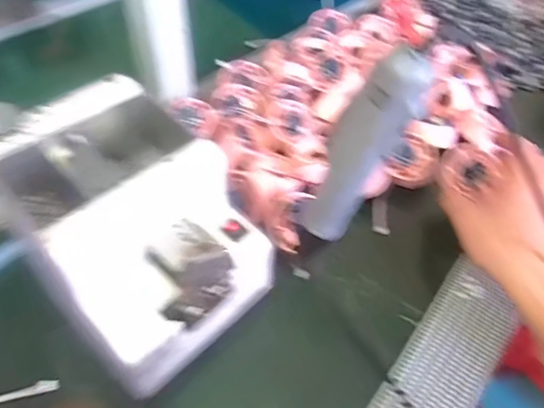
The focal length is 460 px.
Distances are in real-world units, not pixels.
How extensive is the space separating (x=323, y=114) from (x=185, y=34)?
18.2 cm

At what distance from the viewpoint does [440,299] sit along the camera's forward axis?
408 mm

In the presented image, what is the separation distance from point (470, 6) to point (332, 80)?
40.2 cm

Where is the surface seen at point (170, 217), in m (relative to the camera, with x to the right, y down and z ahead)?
(-0.069, 0.007, 0.335)

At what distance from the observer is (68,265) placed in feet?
0.967

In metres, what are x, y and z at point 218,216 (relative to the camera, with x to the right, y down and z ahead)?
(-0.039, 0.008, 0.358)

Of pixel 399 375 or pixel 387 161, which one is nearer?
pixel 399 375

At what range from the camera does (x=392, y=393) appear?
35.7 centimetres

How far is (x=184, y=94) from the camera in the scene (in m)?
0.521

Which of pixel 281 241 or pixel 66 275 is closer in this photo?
pixel 66 275

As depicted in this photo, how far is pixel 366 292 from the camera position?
413mm

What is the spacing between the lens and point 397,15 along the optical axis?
660 millimetres

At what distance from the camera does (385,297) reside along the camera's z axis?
1.344 ft

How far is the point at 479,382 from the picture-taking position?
1.194 feet

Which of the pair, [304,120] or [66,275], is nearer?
[66,275]

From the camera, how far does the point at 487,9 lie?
749mm

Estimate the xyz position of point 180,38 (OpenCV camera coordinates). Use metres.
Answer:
(-0.097, -0.176, 0.477)

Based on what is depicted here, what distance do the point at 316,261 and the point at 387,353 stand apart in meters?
0.098

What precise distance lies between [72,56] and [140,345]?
1.098m

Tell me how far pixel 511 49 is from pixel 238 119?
456 mm

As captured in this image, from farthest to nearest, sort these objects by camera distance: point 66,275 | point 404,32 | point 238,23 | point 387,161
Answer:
point 238,23 > point 404,32 > point 387,161 > point 66,275

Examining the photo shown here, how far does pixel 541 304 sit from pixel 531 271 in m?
0.023

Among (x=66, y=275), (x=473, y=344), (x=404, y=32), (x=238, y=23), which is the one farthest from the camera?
(x=238, y=23)
